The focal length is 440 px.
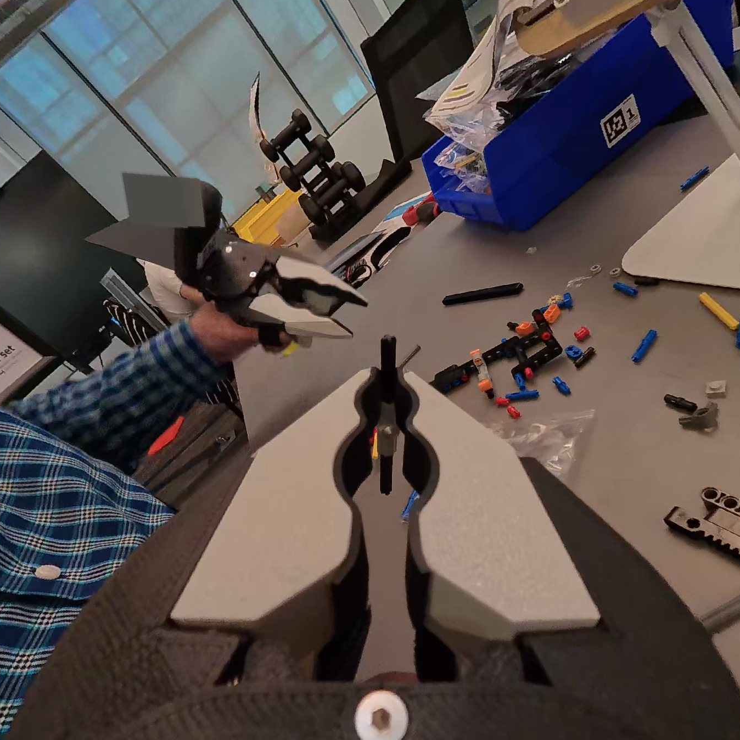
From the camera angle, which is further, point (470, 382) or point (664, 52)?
point (664, 52)

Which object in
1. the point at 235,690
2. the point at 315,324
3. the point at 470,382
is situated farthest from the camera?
the point at 315,324

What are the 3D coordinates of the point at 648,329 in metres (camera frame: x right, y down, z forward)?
(0.181, -0.025, 0.284)

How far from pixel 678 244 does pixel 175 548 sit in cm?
37.5

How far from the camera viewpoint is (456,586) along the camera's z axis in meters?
0.065

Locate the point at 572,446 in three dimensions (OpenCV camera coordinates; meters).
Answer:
(0.120, 0.046, 0.252)

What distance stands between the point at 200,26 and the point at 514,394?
557.7 centimetres

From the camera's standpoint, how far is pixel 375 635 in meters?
0.243

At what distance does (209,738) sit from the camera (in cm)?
4.4

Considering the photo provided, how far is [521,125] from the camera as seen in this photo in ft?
1.477

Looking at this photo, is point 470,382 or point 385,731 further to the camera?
point 470,382

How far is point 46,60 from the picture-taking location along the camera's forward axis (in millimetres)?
4257

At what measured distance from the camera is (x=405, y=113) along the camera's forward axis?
4.618ft

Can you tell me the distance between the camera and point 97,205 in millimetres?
3325

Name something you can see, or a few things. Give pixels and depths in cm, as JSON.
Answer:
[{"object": "black frame assembly", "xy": [516, 353], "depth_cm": 34.3}, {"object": "black axle", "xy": [386, 356], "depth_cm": 13.7}, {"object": "blue bin", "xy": [573, 139], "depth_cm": 47.0}]

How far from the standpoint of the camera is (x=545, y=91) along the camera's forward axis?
1.506 feet

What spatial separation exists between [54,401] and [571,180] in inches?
24.21

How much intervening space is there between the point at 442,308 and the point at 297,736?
47.7cm
